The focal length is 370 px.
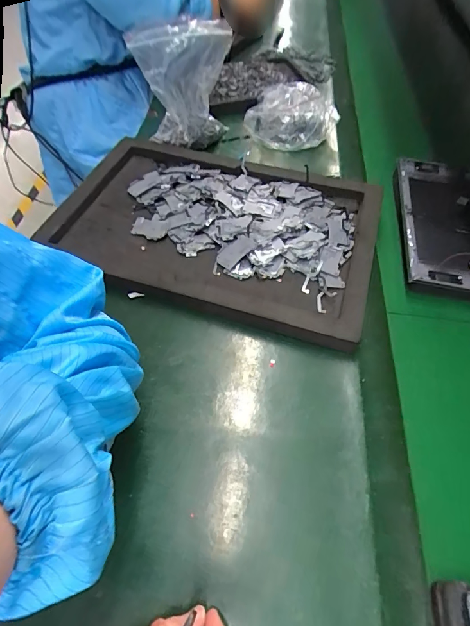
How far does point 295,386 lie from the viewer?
1.238ft

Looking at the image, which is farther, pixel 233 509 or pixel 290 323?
pixel 290 323

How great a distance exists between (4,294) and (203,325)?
0.209 meters

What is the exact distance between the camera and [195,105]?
58.1 centimetres

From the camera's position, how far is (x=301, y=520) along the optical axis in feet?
1.010

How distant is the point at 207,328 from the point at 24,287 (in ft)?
0.652

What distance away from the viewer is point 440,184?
0.552 metres

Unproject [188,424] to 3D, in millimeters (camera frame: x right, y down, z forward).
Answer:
(-45, 109, 359)

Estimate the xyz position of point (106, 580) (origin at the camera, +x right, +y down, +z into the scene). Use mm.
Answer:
(-98, 206, 282)

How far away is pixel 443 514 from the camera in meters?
0.360

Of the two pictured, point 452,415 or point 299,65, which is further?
point 299,65

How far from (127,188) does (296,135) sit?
11.39 inches

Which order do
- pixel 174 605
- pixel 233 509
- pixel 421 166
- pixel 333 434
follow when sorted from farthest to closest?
pixel 421 166 → pixel 333 434 → pixel 233 509 → pixel 174 605

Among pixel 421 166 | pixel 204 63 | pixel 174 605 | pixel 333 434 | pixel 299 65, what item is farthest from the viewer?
pixel 299 65

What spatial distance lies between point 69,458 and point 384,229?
454 mm

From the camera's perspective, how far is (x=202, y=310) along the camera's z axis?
0.419 m

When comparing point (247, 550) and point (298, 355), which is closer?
point (247, 550)

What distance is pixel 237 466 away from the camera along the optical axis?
1.101 feet

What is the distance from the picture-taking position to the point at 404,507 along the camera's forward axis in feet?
1.031

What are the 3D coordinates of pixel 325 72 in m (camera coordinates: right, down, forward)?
(0.187, -0.495, 0.755)

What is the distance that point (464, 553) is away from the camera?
1.126ft

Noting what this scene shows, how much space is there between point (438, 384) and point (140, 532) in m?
0.325

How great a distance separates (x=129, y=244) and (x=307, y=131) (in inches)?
13.59
